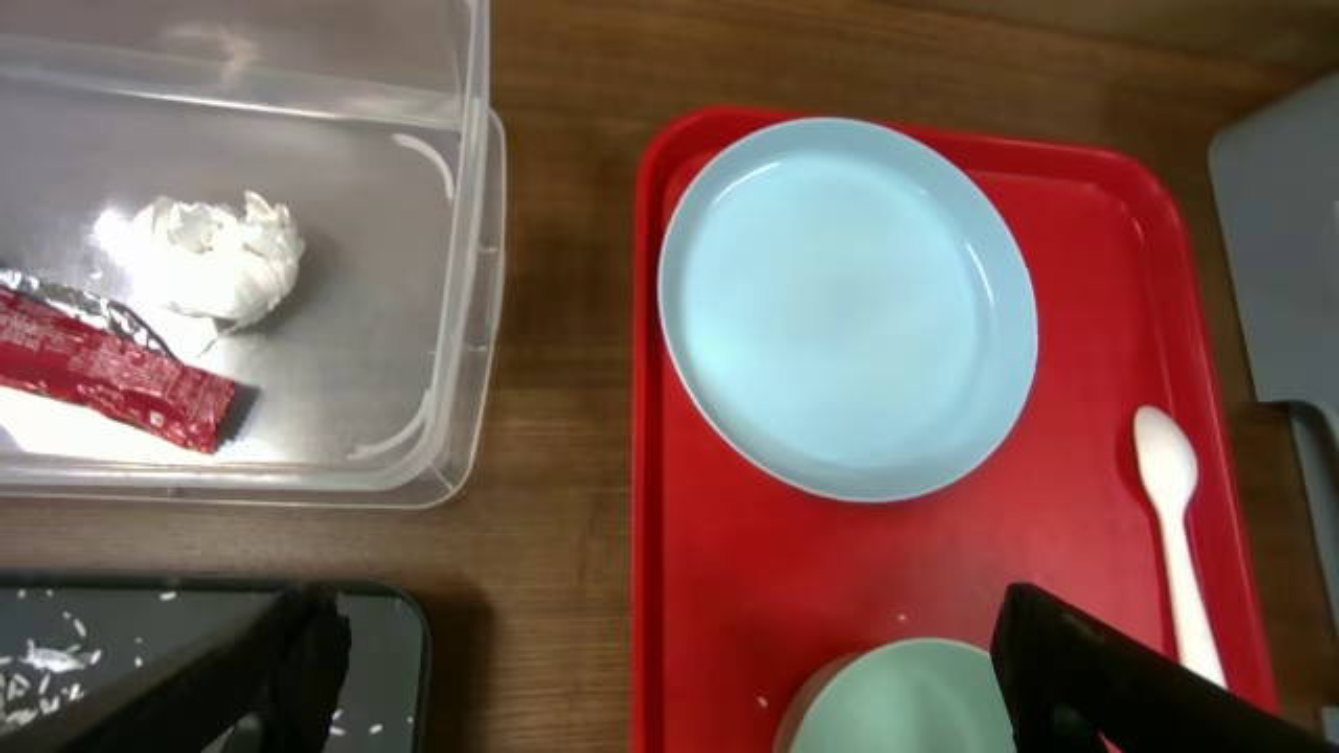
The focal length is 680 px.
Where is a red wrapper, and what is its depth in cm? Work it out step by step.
Pixel: (116, 375)
Endpoints: (101, 413), (135, 315)
Apparent size = √((135 - 101)² + (413 - 315)²) = 104 px
Actual size ≈ 4.1 cm
Depth = focal length · actual size / apparent size = 680 · 4.1 / 104 = 26.8 cm
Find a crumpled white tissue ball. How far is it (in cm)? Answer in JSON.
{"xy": [206, 247], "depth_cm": 26.0}
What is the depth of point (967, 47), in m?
0.39
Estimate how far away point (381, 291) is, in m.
0.30
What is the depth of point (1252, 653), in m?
0.32
